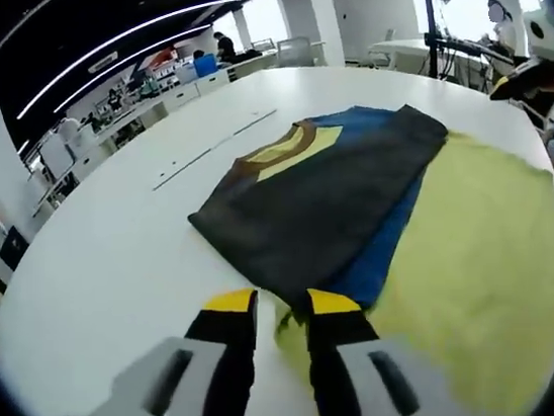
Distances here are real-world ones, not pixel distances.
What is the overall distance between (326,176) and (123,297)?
26.5 cm

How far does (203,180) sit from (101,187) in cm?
41.2

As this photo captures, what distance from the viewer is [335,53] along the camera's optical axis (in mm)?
3338

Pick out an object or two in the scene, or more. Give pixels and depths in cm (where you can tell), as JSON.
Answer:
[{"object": "thin white strip", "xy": [213, 150], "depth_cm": 35.8}, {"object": "table", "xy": [96, 267]}, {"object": "folded garment", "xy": [319, 196], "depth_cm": 20.0}, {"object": "yellow-green template sheet", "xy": [470, 256]}]

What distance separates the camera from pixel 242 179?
260mm

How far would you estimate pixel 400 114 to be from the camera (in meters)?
0.263

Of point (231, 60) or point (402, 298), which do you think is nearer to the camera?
point (402, 298)

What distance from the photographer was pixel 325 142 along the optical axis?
10.76 inches

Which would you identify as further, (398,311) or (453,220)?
(453,220)

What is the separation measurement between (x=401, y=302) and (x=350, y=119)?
0.276m

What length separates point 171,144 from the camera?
1.519 ft

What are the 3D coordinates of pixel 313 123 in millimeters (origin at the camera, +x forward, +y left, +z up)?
(318, -59, 133)

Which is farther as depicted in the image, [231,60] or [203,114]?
[231,60]

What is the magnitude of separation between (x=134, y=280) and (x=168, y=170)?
22.9 centimetres

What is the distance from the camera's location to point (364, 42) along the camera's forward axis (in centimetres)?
324.1

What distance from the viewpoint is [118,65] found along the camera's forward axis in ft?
11.664

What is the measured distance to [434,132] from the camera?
0.221 meters

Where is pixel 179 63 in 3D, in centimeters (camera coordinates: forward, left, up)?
(406.1, 247.5, 362.3)
